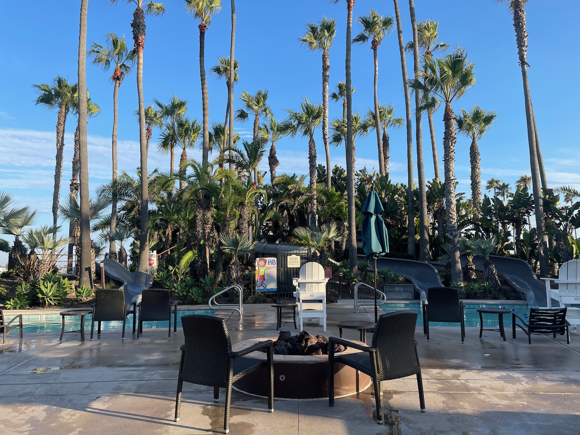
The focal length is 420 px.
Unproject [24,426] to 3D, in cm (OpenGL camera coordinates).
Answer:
(-238, -187, -377)

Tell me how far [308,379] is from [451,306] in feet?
14.0

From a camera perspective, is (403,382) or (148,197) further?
(148,197)

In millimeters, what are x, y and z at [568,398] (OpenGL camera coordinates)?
(2904, -1887, -4383)

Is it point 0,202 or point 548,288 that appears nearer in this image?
point 548,288

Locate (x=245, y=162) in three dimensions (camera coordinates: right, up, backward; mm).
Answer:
(-1837, 2294, -17469)

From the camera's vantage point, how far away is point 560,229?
61.6 ft

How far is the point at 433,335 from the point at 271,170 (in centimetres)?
2569

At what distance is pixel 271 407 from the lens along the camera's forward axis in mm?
4070

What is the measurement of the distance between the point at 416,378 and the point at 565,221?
17.9 meters

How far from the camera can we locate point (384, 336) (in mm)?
3873

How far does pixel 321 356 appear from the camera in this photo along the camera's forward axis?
4.65 m

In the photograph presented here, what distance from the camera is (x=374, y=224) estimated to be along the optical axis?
26.7 feet

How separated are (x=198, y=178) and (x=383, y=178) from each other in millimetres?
12473

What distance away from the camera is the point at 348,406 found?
165 inches

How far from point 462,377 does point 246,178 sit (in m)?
14.5

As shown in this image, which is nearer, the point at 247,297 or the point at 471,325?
the point at 471,325

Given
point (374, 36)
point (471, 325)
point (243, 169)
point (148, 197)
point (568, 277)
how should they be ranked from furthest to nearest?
1. point (374, 36)
2. point (148, 197)
3. point (243, 169)
4. point (471, 325)
5. point (568, 277)

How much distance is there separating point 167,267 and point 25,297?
5.95 meters

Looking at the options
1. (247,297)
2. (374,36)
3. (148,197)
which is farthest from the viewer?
(374,36)

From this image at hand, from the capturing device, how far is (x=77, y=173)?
97.4 ft

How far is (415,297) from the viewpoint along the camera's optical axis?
16.9 metres

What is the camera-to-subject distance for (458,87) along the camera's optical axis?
17.3 metres
